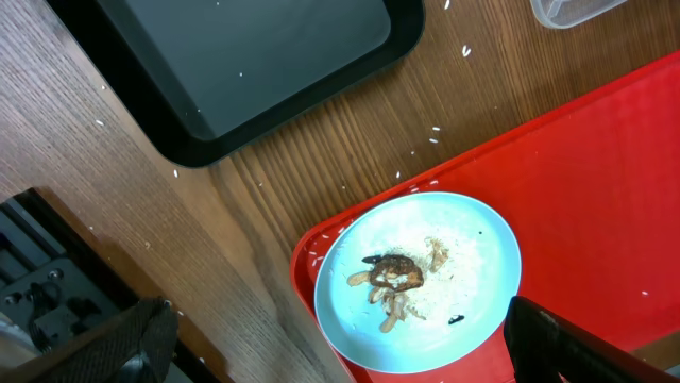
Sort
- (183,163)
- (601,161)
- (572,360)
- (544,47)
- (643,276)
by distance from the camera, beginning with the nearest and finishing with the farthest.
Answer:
(572,360) < (183,163) < (544,47) < (601,161) < (643,276)

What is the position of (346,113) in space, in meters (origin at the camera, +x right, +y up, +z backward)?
(0.005, 0.060, -0.264)

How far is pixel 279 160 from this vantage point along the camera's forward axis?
0.885ft

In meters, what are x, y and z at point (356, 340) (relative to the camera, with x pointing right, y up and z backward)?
(0.015, -0.140, -0.323)

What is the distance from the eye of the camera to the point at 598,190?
313 millimetres

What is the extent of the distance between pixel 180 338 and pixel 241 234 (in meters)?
0.12

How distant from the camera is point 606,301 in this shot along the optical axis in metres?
0.36

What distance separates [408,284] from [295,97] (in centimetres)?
17.7

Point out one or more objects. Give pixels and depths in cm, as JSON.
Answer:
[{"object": "black tray", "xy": [276, 53], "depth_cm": 24.1}]

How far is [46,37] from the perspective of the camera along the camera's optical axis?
22.4 cm

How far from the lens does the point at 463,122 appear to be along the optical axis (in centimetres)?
27.7

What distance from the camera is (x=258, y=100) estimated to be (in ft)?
0.82

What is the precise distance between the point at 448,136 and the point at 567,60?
0.362 ft

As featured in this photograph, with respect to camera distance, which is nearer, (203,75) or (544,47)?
(203,75)

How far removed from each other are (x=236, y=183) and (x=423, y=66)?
16.9cm

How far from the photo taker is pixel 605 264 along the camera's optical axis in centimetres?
34.3

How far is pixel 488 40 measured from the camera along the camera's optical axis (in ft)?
0.85

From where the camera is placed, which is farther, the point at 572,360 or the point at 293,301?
the point at 293,301
